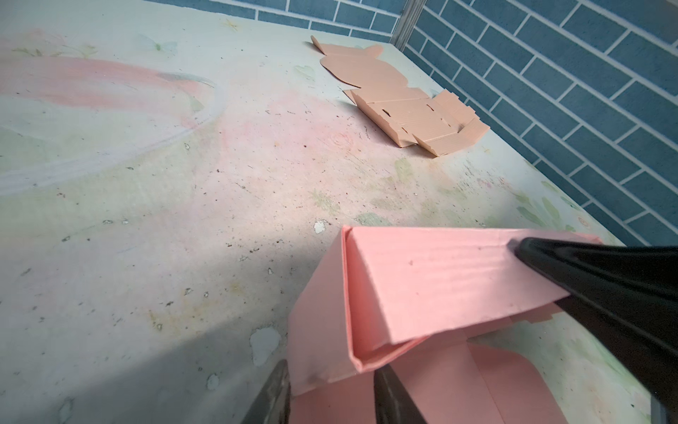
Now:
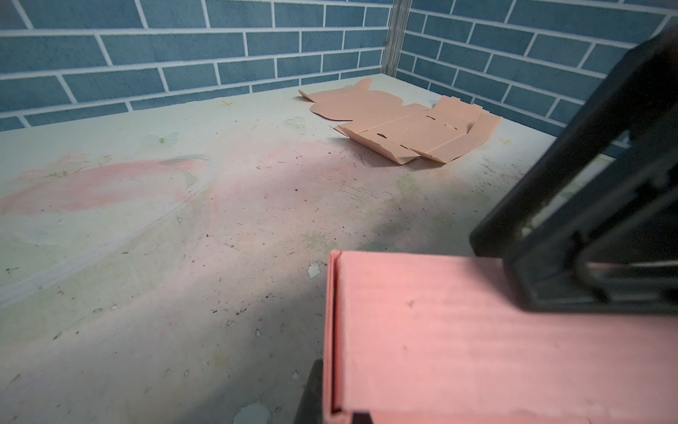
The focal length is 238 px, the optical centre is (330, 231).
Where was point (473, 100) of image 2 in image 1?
[466, 101]
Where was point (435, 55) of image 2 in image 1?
[445, 43]
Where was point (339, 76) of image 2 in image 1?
[350, 33]
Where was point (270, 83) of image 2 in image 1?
[278, 15]
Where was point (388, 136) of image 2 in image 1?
[391, 115]
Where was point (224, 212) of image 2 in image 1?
[234, 151]
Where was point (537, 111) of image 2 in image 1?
[515, 129]
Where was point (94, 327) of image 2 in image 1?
[106, 237]
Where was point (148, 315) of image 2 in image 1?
[163, 236]
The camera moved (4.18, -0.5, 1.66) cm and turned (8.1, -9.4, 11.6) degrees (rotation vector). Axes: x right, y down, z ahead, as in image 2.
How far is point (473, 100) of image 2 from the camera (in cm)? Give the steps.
In image 1: (466, 101)
Lens distortion: small, but non-square pixels can throw off triangulation
Estimated depth ≈ 59.0 cm
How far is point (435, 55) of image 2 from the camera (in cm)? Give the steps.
In image 1: (445, 43)
Lens distortion: small, but non-square pixels can throw off triangulation
Estimated depth ≈ 61.7 cm
